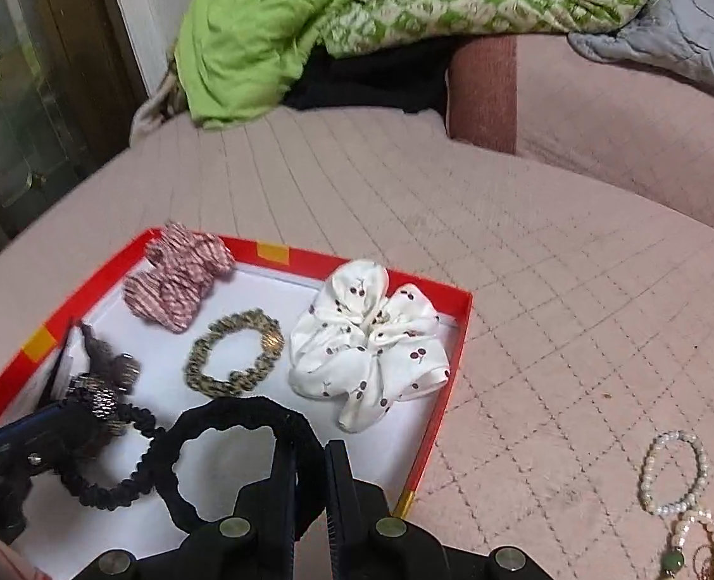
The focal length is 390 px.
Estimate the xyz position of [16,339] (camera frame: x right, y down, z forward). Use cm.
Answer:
(-30.6, 3.2, 25.0)

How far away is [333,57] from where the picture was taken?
0.550m

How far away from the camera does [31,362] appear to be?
0.205 meters

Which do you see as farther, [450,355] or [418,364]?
[450,355]

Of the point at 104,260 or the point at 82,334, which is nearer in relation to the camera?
the point at 82,334

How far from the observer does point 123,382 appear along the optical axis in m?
0.195

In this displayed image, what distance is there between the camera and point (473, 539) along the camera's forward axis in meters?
0.146

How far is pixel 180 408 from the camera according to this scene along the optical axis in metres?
0.191

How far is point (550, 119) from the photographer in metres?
0.447

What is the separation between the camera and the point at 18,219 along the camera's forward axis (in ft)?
2.179

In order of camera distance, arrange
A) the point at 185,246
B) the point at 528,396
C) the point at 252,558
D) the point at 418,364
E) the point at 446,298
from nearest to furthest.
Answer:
the point at 252,558, the point at 418,364, the point at 528,396, the point at 446,298, the point at 185,246

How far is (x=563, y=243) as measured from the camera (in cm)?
31.3

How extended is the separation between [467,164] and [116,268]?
1.269 feet

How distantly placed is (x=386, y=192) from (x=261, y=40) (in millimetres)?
351

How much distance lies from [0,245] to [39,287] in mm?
600

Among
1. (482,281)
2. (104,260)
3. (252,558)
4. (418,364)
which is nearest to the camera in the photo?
(252,558)

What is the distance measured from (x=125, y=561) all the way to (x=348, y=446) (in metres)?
0.133

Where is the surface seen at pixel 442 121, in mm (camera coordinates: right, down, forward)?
(139, -268, 567)

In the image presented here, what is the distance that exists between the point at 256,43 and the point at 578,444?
61.9 cm

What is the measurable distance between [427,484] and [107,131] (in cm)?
112.6

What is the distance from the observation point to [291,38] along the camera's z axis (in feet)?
1.767

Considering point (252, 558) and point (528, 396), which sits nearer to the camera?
point (252, 558)

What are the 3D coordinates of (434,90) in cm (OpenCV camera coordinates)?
(13.0, -31.8, 55.2)
